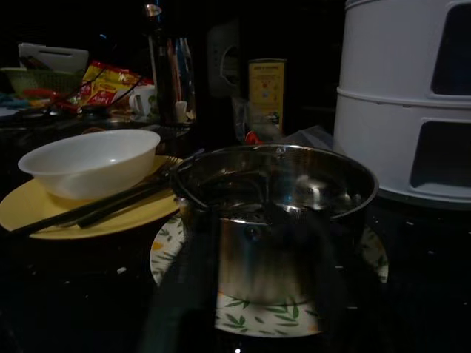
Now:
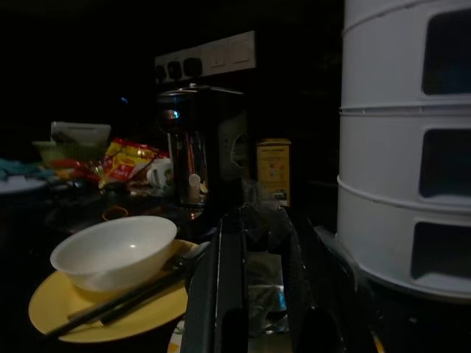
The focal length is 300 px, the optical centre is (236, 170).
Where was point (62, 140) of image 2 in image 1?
[33, 66]
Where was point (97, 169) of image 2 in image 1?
[75, 99]
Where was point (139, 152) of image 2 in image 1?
[120, 77]
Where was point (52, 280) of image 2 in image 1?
[25, 188]
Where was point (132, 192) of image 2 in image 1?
[113, 119]
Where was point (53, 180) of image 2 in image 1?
[27, 109]
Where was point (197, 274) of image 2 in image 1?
on the gripper
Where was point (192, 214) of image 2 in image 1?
[178, 132]
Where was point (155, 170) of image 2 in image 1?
[137, 96]
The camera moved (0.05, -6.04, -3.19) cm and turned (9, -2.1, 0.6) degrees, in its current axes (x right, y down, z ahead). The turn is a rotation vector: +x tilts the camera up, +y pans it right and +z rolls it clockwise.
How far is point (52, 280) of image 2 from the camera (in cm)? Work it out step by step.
Match in image 1: (25, 188)
Lens distortion: small
With the camera's turn undone = (25, 188) rotated by (-9, 2.1, -0.6) degrees = (37, 237)
Shift in y = 237 - 280 = -43 px
Pixels from centre = 237 - 170 = 67 px
Depth = (focal length × move down - pixels from centre × move ahead) / shift = (300 × (-6.04) - 67 × (-3.19)) / (-43) = (-1812 - (-213.73)) / (-43) = -1598.27 / (-43) = 37.2 cm
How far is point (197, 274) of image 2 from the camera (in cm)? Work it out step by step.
Match in image 1: it moves with the camera, so can't triangulate
Depth by eye ≈ 7.5 cm
